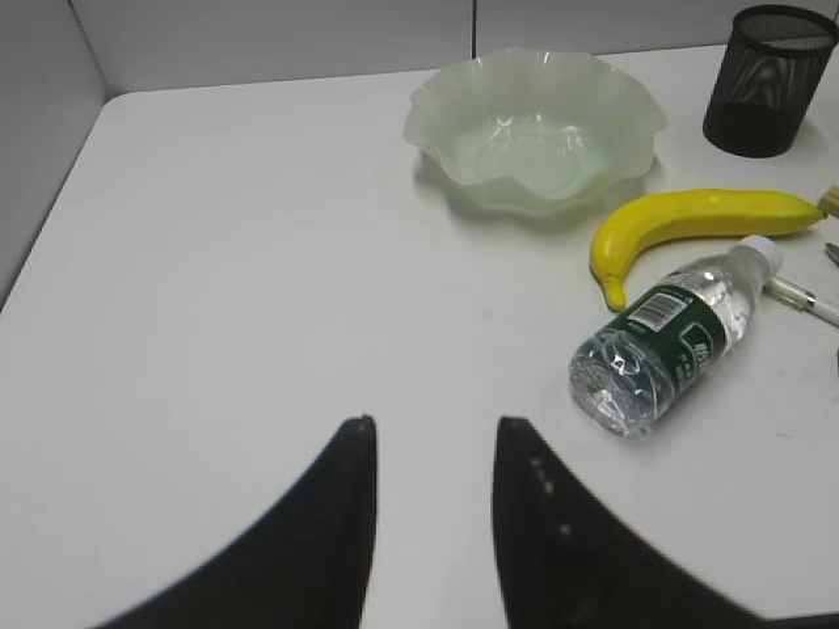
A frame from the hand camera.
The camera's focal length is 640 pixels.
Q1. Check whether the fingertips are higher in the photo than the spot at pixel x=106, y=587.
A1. Yes

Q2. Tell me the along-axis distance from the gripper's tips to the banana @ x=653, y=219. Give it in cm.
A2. 37.3cm

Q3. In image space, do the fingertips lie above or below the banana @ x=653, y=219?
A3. Below

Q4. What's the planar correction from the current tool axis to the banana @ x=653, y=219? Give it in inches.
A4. Right by 6.7in / down by 1.9in

